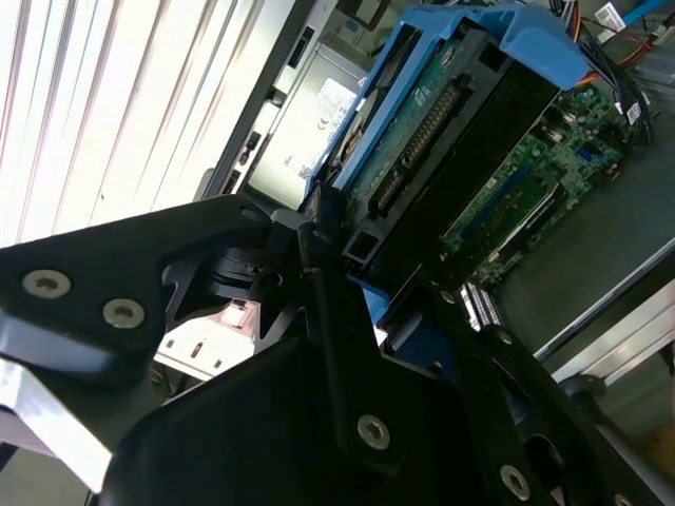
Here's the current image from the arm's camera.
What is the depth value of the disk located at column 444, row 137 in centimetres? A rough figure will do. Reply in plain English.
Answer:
The depth at the disk located at column 444, row 137 is 11 cm.
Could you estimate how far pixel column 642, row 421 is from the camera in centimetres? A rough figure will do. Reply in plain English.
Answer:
The distance from the camera to pixel column 642, row 421 is 201 cm.
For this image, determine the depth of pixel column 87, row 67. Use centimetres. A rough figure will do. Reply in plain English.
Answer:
The range from the camera to pixel column 87, row 67 is 44 cm.
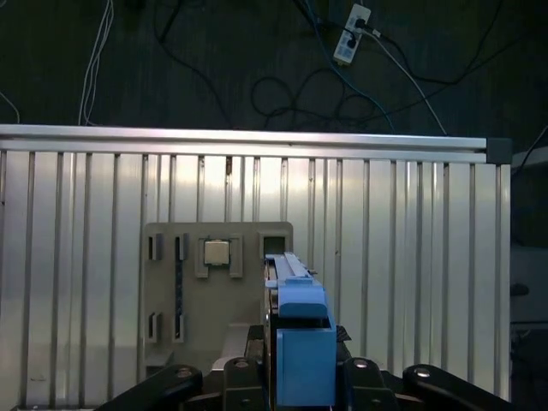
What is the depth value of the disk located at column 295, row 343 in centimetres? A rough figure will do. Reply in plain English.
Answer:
The depth at the disk located at column 295, row 343 is 12 cm.
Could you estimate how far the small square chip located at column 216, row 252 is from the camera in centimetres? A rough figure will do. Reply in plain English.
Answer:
The distance from the camera to the small square chip located at column 216, row 252 is 46 cm.
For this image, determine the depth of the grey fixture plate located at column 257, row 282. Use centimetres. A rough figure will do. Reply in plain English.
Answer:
The range from the camera to the grey fixture plate located at column 257, row 282 is 48 cm.
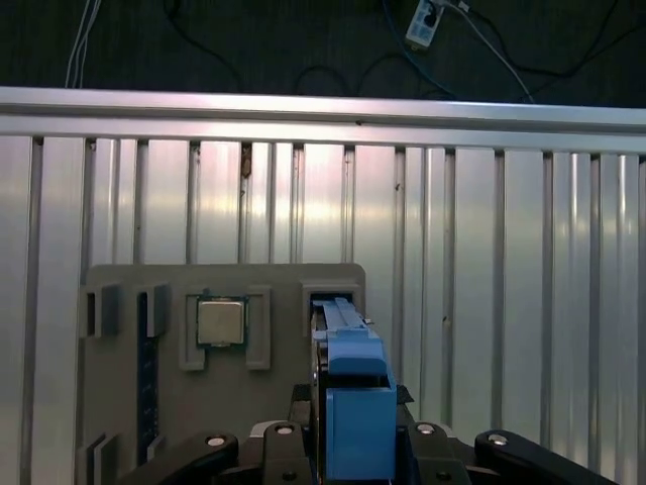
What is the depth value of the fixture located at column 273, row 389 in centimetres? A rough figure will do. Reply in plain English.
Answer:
The depth at the fixture located at column 273, row 389 is 30 cm.
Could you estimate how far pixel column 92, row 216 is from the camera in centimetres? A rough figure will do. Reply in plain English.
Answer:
The distance from the camera to pixel column 92, row 216 is 31 cm.
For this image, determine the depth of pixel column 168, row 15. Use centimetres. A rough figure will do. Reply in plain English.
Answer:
The range from the camera to pixel column 168, row 15 is 115 cm.
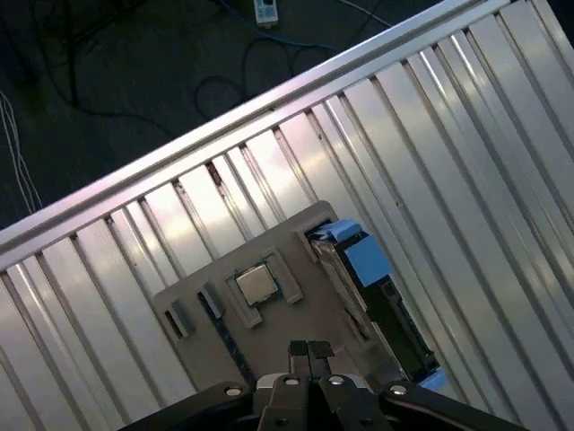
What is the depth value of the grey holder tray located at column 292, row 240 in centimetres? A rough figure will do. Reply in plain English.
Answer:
The depth at the grey holder tray located at column 292, row 240 is 37 cm.
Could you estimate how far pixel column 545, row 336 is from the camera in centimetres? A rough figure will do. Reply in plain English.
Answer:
The distance from the camera to pixel column 545, row 336 is 38 cm.
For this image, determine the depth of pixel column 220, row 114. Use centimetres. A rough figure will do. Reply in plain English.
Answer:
The range from the camera to pixel column 220, row 114 is 122 cm.
